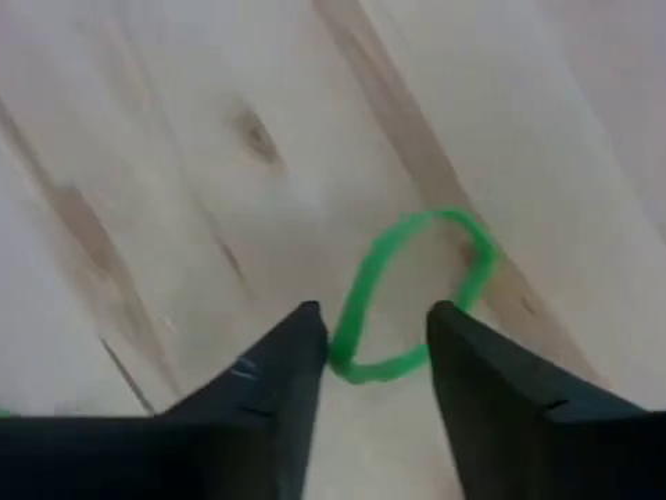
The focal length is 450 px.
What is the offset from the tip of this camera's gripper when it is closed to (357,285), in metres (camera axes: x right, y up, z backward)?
(-0.004, 0.007, -0.039)

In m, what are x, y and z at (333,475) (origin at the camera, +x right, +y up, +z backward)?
(0.000, -0.078, -0.156)

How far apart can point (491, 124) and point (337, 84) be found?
49 mm

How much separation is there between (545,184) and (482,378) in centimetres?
8.7

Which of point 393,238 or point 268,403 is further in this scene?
point 393,238

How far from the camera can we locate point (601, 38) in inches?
5.22

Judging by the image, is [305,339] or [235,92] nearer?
[305,339]

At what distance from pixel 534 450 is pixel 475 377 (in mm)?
18

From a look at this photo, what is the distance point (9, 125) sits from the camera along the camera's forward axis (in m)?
0.154

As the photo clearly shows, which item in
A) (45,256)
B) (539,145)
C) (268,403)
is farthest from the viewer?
(45,256)

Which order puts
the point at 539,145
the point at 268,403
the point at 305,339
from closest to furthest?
the point at 268,403 < the point at 305,339 < the point at 539,145

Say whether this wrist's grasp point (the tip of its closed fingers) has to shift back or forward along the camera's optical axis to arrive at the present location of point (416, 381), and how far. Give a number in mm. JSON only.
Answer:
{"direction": "forward", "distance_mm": 41}

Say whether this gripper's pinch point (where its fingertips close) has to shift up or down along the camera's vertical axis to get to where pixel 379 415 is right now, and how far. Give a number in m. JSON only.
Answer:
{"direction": "down", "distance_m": 0.037}

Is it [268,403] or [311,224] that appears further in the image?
[311,224]

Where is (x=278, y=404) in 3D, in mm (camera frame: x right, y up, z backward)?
(-7, -21, -61)

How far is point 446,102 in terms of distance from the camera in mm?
139

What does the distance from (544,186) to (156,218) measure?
12.6 centimetres

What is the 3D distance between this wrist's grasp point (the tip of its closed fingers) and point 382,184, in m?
0.053

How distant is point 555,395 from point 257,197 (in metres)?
0.109

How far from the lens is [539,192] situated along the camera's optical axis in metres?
0.139

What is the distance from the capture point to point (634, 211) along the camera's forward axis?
13.7cm

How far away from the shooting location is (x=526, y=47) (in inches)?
5.31

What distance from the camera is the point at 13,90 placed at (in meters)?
0.153

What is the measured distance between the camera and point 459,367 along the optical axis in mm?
84

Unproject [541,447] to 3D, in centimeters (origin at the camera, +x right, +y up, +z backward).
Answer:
(2.8, -2.6, -5.9)

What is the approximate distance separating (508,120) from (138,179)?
0.121 m

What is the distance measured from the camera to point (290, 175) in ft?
0.481
